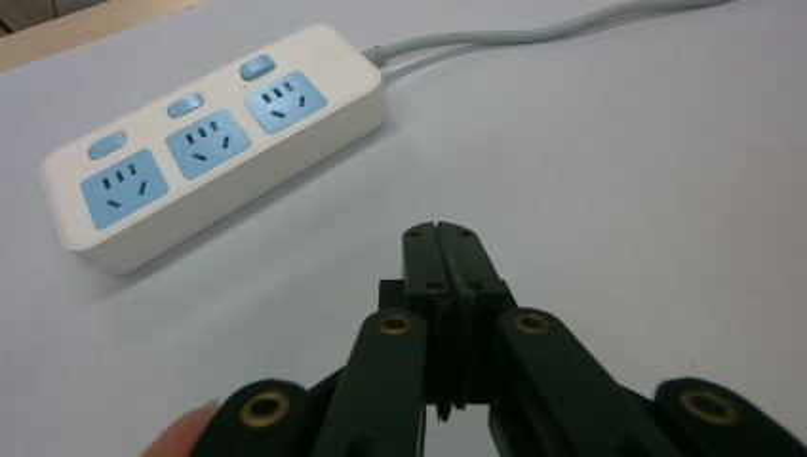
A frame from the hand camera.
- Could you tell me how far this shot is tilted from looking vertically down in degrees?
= 30
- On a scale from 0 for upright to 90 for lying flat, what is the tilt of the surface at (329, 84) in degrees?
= 89
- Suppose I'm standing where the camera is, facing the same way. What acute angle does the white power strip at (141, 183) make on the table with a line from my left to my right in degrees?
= 36
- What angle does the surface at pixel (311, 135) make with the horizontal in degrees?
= 87
